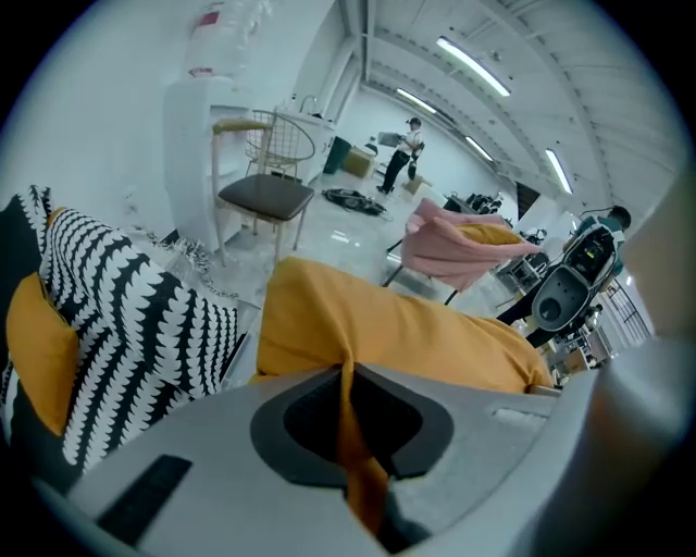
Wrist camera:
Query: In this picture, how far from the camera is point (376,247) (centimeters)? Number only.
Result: 160.4
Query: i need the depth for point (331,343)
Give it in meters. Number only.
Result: 0.106
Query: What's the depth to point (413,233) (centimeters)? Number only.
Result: 96.6
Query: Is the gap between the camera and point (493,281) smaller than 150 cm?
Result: No.
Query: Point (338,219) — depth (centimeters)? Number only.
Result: 169.9
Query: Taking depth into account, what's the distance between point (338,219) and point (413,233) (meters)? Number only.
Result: 0.969
